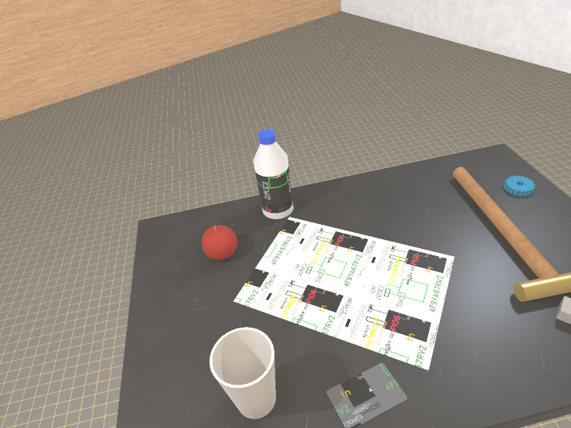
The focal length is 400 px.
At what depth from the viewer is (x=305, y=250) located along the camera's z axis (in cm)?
69.7

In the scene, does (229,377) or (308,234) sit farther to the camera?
(308,234)

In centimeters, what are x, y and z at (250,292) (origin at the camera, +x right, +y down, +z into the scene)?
(-5.6, 12.6, 64.1)

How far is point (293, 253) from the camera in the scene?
0.70m

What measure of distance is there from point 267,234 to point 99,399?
1.08 metres

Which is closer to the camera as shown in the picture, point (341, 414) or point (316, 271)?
point (341, 414)

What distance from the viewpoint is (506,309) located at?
0.57m

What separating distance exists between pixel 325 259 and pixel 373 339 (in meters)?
0.16

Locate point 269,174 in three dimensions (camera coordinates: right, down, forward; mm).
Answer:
(-28, -68, 699)

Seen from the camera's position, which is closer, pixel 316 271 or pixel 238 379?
pixel 238 379

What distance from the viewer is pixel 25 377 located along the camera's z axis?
4.855 feet

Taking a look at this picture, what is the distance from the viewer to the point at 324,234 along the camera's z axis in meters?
0.72

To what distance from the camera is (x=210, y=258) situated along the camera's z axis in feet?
2.32

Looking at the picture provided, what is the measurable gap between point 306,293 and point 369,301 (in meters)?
0.10

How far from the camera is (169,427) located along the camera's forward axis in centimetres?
49.6

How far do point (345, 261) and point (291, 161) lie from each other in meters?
1.74

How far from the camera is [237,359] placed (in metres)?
0.49
